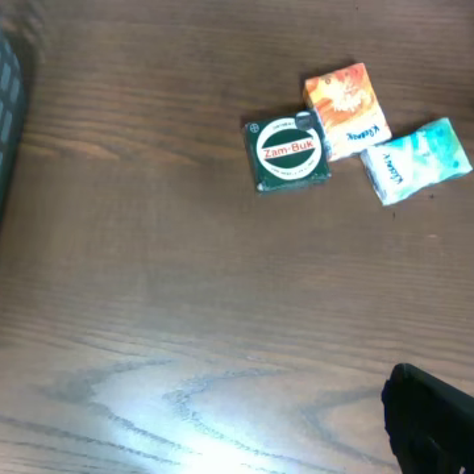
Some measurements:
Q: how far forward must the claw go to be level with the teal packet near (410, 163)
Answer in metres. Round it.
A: Roughly 0.28 metres.
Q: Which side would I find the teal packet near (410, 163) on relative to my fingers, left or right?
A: Right.
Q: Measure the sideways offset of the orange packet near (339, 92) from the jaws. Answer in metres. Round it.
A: Right by 0.14 metres.
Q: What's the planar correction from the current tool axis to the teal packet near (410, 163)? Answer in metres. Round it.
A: Right by 0.20 metres, then down by 0.03 metres.
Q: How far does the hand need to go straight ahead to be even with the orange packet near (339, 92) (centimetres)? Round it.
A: Roughly 32 centimetres.
